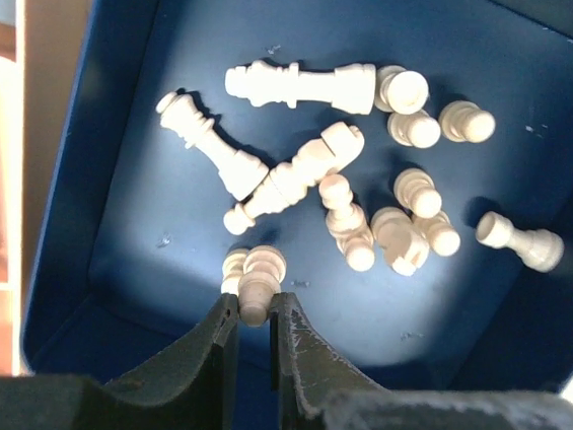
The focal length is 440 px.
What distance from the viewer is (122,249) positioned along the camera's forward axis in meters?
0.197

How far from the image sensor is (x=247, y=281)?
0.153 m

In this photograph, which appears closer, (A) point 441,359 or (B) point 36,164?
(B) point 36,164

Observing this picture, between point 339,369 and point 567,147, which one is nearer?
point 339,369

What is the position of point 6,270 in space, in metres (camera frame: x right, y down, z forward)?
(-0.107, 0.021, 0.164)

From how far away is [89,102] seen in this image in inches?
5.20

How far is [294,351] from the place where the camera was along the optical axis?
91 millimetres

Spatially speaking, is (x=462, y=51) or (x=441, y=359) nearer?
(x=462, y=51)

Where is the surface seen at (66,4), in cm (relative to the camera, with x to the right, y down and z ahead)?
(-7.7, -7.3, 15.2)

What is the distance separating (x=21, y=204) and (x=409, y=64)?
15.1 centimetres

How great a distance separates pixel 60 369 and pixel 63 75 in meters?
0.108

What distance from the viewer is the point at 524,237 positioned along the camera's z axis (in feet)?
0.586

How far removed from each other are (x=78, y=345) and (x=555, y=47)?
0.221 metres

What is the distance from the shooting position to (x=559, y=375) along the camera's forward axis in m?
0.152

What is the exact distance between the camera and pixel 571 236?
0.569 feet

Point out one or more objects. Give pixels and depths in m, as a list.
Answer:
- dark blue tray [67, 184]: 0.138 m
- beige pawn [263, 270]: 0.171 m

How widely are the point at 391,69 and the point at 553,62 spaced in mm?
63

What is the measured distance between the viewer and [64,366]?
162 millimetres
